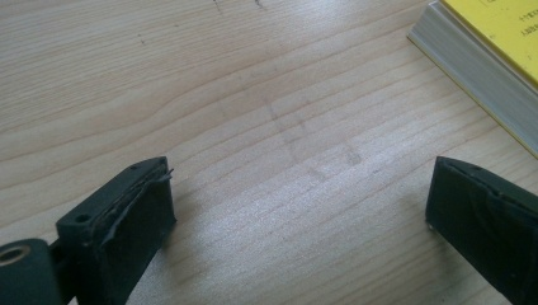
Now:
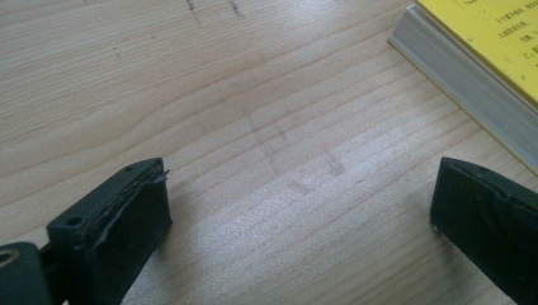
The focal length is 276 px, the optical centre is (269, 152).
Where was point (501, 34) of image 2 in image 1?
[524, 32]
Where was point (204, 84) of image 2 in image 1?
[226, 72]
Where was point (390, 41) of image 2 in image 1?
[409, 37]
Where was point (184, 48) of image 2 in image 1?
[207, 37]
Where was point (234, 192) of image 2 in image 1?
[253, 176]
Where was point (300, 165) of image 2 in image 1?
[318, 154]
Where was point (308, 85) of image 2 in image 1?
[328, 77]
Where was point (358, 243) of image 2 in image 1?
[373, 230]
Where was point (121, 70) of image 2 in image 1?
[145, 56]
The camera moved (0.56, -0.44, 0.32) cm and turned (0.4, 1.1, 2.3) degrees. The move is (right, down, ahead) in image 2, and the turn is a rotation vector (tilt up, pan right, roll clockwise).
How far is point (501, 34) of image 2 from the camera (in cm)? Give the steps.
Same point in image 1: (524, 32)
Lens distortion: small
Corrected for the turn = (524, 32) rotated by (-0.4, -1.1, -2.3) degrees = (509, 26)
Parallax in x = 509 - 501 = 8 px, too small to triangulate
Depth by eye ~ 10.4 cm
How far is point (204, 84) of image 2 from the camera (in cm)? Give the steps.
Same point in image 1: (226, 72)
Lens distortion: small
Corrected for the turn = (226, 72) rotated by (-0.4, -1.1, -2.3) degrees = (218, 76)
Parallax in x = 218 - 204 = 14 px
Pixels from centre = 218 - 269 = -51 px
Depth = (focal length * move right - pixels from centre * move ahead) / parallax = (276 * 0.56 - (-51) * 0.32) / 14 = (154.56 - (-16.32)) / 14 = 170.88 / 14 = 12.2 cm
